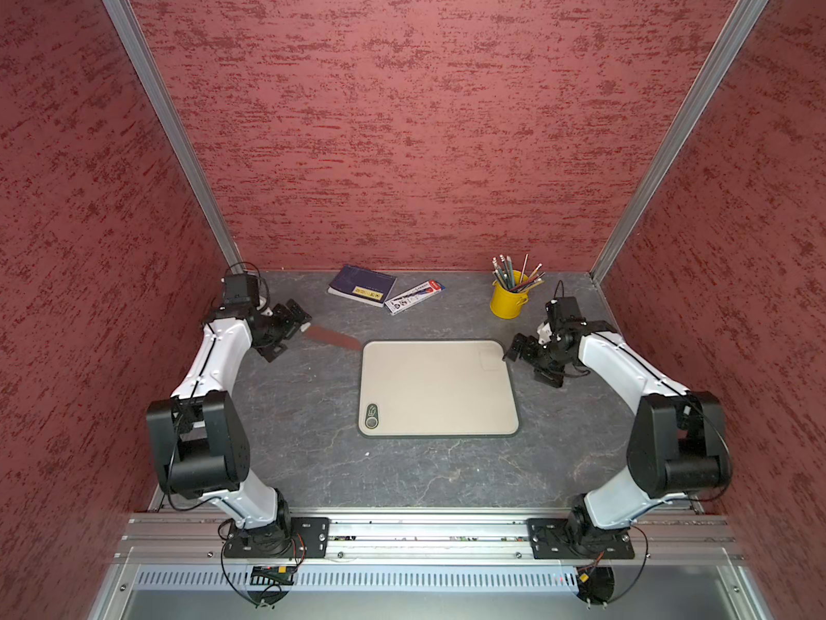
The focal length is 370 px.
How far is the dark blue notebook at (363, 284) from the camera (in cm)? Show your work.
Real span ~ 18.9 cm
Edge pixels: (336, 274), (390, 293)
Span in the image = sqrt((390 - 336)**2 + (293 - 274)**2) = 57 px
Depth = focal length * real span / span in the image = 370 * 18.9 / 57 = 122.7 cm
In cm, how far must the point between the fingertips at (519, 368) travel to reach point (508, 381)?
7.3
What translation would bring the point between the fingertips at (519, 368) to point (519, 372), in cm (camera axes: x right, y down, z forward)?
2.6, 2.4, 8.2
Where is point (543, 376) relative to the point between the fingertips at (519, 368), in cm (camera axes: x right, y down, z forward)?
2.5, 0.2, -9.1
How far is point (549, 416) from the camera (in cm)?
92.9
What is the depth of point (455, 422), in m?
0.91
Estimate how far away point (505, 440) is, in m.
0.89
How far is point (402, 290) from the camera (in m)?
1.18
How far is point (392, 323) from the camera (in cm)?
110.7
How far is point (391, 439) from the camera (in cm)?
88.9
